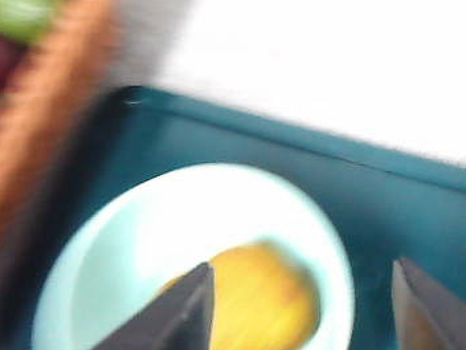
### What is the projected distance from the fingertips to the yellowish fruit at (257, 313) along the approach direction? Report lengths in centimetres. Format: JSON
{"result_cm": 9.8}

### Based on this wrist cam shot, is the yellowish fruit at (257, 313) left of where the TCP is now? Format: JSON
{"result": true}

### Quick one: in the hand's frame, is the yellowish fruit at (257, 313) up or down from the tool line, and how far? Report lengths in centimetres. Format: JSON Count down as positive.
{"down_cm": 8.4}

